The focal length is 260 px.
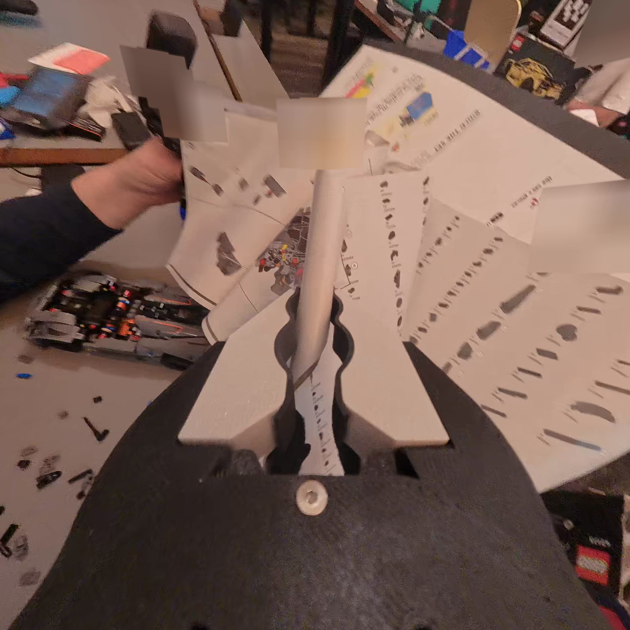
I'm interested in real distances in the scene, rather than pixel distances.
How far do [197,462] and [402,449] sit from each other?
0.153 feet

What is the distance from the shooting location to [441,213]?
23.2cm

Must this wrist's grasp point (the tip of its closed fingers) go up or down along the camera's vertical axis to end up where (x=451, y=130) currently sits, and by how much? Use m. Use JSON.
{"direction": "up", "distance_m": 0.156}

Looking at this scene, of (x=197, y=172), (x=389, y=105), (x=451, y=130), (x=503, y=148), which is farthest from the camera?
(x=197, y=172)

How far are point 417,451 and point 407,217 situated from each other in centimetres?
18.6

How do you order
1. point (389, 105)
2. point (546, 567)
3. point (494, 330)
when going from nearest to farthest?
point (546, 567), point (494, 330), point (389, 105)

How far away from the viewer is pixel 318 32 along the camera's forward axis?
10.892ft

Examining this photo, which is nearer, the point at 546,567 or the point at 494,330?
the point at 546,567

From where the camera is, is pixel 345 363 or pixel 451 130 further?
pixel 451 130

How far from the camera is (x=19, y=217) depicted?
0.344m

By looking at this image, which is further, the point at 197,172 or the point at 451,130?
the point at 197,172

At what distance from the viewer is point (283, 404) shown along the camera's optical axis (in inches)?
2.81

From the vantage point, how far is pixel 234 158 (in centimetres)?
29.0

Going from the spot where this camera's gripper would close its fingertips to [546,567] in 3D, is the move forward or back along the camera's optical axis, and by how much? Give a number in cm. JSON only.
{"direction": "back", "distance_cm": 10.8}

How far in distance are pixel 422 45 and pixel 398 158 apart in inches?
87.54

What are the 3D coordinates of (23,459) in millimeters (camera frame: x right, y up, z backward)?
(-365, -182, -331)

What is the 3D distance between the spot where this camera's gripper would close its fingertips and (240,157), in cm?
22.2

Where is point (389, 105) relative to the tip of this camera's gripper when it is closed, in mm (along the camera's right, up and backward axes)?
(80, 211, -133)

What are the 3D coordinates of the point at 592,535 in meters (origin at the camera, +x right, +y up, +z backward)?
(0.212, -0.168, -0.202)

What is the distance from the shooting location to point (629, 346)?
0.162 m

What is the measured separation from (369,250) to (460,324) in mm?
89

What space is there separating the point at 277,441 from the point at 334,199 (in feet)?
0.317

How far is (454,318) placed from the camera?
20.4 cm

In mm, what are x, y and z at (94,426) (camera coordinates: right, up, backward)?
(-301, -153, -362)

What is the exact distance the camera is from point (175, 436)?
0.064 m

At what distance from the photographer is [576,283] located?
18.0 cm

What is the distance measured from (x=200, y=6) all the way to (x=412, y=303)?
160.3cm
